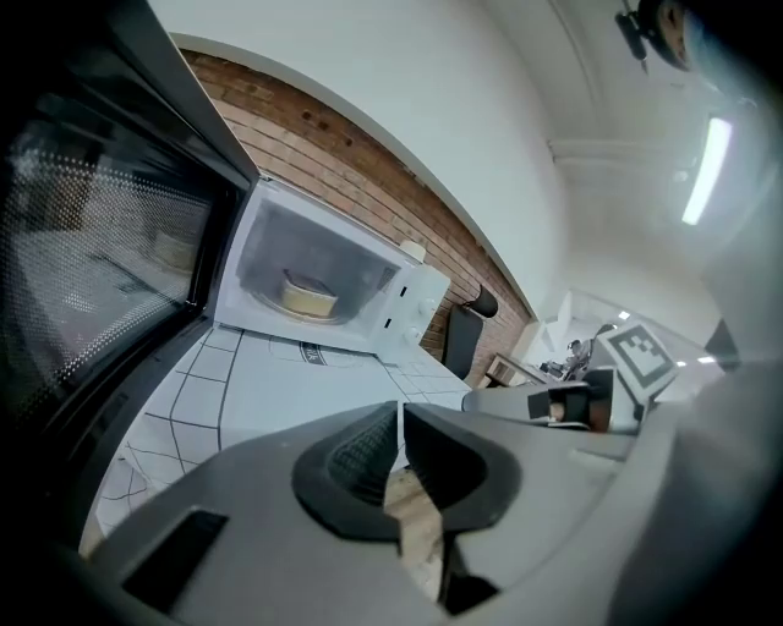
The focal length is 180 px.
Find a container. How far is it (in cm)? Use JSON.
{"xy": [308, 292], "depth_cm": 34.7}
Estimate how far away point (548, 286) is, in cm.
199.1
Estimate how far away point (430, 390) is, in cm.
41.6
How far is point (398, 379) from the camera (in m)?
0.406
